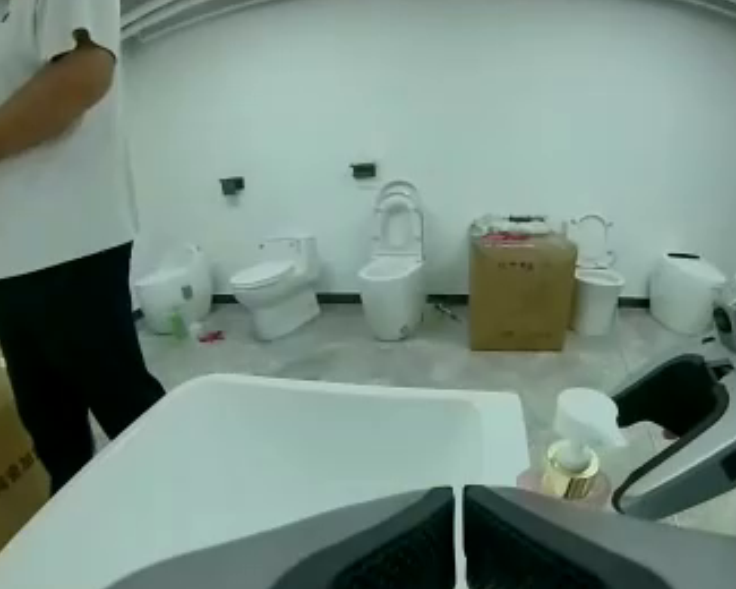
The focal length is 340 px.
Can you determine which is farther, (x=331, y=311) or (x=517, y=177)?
(x=331, y=311)

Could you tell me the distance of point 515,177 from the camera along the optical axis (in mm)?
2236

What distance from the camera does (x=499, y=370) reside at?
1761 millimetres

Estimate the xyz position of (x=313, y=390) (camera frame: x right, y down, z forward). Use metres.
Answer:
(-0.115, 0.194, 0.690)

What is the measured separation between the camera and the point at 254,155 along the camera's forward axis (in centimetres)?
270.7

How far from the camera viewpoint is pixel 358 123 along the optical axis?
242.5 cm

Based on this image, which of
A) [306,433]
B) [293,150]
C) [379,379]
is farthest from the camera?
[293,150]

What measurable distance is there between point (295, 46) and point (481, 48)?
1360mm

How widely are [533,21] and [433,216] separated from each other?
5.208 feet

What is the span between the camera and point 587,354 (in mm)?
1749

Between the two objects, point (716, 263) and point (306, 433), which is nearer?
point (306, 433)

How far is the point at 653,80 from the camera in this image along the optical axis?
5.606 ft

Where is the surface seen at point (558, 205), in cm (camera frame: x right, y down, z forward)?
(134.9, -68.5, 219.8)

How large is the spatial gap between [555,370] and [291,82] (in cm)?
273.7

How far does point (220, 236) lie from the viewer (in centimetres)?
300.8

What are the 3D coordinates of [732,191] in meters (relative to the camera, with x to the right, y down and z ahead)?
(2.776, -0.923, 1.702)

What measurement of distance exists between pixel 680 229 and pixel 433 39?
2335mm

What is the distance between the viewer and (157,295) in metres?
2.44

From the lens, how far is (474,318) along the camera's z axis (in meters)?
1.90

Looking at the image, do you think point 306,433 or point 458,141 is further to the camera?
point 458,141

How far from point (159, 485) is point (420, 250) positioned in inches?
80.86

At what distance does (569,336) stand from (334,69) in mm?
2534

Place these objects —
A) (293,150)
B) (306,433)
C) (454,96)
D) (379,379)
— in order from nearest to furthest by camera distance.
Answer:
(306,433), (379,379), (454,96), (293,150)
